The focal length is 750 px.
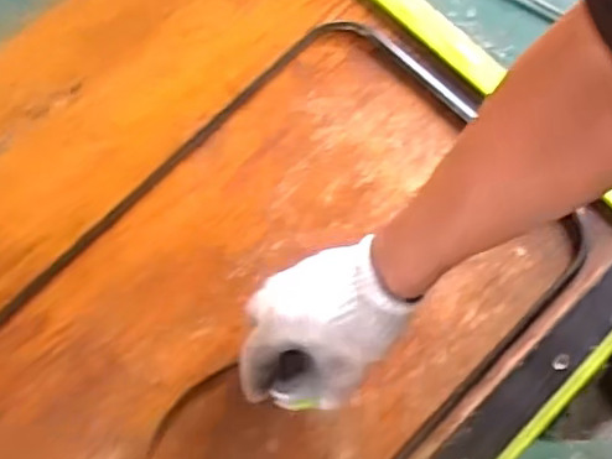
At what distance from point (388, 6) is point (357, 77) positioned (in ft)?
0.276

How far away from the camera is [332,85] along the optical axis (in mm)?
738

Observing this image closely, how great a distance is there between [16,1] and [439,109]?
4.455 feet

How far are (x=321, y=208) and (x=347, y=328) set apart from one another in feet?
0.611

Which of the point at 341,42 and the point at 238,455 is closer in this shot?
the point at 238,455

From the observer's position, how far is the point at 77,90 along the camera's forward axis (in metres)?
0.779

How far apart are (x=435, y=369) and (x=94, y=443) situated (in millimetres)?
300

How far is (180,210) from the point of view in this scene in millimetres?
728

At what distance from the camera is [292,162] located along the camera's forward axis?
0.725 metres

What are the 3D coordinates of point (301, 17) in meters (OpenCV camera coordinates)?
(-0.004, -0.220, 0.765)

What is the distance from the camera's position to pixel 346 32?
29.34 inches

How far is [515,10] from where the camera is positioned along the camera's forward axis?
1.577 metres

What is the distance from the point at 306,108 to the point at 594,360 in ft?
1.172

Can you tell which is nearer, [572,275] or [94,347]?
[572,275]

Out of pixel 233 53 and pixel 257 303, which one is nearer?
pixel 257 303

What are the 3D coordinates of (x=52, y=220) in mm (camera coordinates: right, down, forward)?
(-237, -11, 753)

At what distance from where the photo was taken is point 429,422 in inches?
25.31

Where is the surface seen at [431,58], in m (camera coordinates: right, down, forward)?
(0.125, -0.171, 0.724)

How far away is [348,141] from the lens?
2.369 ft

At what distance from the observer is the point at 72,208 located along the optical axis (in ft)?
2.461

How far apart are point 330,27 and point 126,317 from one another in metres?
0.338
